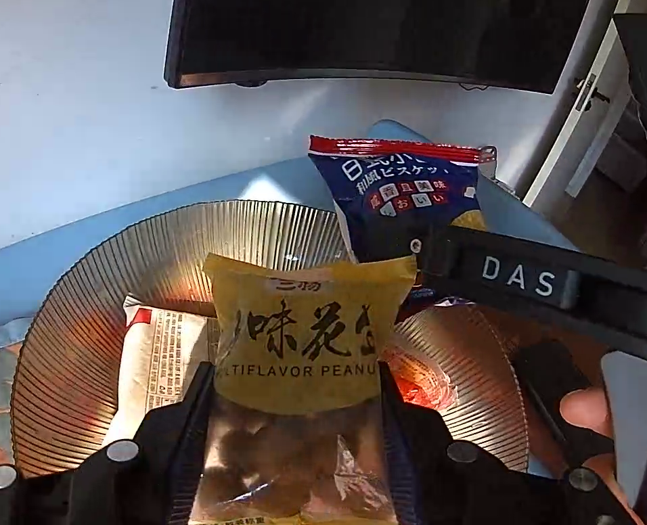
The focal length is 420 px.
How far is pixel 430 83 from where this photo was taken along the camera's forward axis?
24.72 inches

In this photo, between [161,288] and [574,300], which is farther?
[161,288]

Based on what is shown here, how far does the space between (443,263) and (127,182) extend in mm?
333

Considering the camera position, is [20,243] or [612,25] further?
[612,25]

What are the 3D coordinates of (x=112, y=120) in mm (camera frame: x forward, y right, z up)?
(302, -173, 120)

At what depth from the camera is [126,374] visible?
0.576ft

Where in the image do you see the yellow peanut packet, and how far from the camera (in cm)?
(302, 404), 10.0 cm

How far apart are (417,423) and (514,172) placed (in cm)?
156.4

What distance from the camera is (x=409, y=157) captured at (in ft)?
0.636

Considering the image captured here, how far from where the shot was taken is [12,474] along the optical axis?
0.058 m

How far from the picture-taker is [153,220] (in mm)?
241

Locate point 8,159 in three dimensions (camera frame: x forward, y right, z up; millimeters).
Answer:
(247, -240, 81)

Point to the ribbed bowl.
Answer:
(75, 311)

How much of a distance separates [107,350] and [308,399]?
0.172m

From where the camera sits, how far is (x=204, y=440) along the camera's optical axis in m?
0.091

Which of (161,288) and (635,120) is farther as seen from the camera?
(635,120)

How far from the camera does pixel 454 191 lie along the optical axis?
18.1 cm

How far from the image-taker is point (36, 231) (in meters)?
0.306

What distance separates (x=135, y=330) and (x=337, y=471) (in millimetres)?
155
